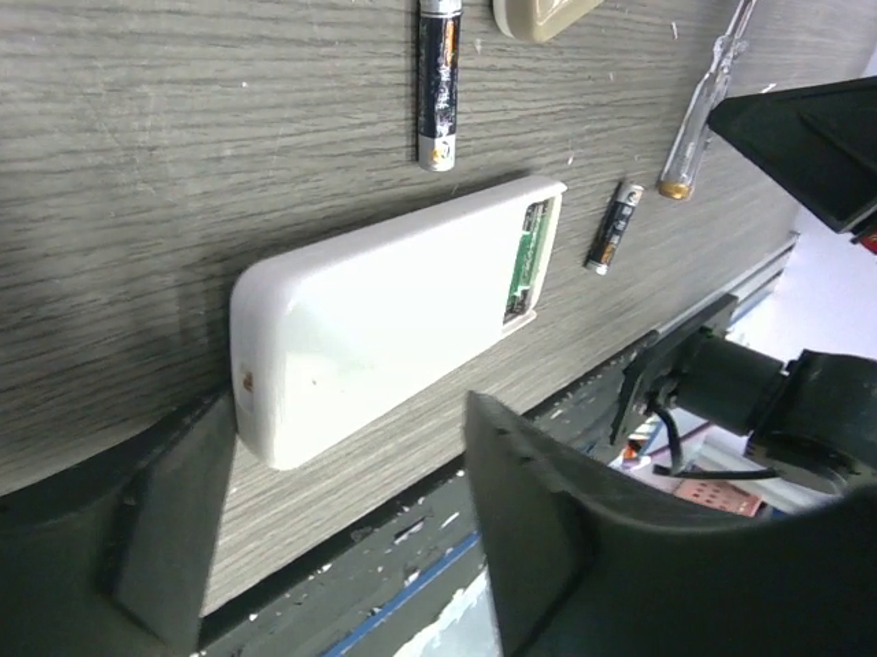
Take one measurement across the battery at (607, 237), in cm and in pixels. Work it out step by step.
Real size ≈ 4.1 cm
Edges: (593, 270), (632, 184)
Size in pixels = √((632 - 593)² + (270 - 184)²) = 94 px
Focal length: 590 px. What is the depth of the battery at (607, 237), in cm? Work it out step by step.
Distance from the camera = focal length × real size / size in pixels = 590 × 4.1 / 94 = 25.7 cm
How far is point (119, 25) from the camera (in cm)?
9.9
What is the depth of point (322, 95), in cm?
13.3
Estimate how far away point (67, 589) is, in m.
0.062
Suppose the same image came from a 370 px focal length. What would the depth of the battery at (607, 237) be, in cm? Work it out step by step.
Distance from the camera = focal length × real size / size in pixels = 370 × 4.1 / 94 = 16.1 cm
